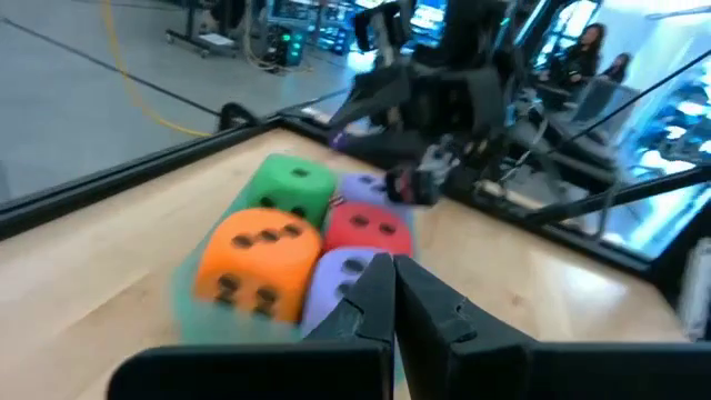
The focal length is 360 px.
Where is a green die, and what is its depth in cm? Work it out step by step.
Location: (292, 185)
Endpoints: (253, 175), (329, 199)
Span in pixels = √((329 - 253)² + (199 - 175)²) = 80 px
True span ≈ 8.2 cm
Depth = focal length × true span / span in pixels = 360 × 8.2 / 80 = 36.9 cm
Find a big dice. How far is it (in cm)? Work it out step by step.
Location: (262, 250)
Endpoints: (208, 244), (309, 277)
Span in pixels = √((309 - 208)² + (277 - 244)²) = 106 px
True span ≈ 7.7 cm
Depth = focal length × true span / span in pixels = 360 × 7.7 / 106 = 26.2 cm
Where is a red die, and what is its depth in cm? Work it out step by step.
Location: (363, 227)
Endpoints: (328, 226), (408, 230)
Span in pixels = √((408 - 328)² + (230 - 226)²) = 80 px
True span ≈ 7.8 cm
Depth = focal length × true span / span in pixels = 360 × 7.8 / 80 = 35.1 cm
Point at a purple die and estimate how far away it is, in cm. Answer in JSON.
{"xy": [341, 265], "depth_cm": 27.1}
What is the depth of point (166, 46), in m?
3.98
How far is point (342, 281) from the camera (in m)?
0.26
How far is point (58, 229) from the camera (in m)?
0.33
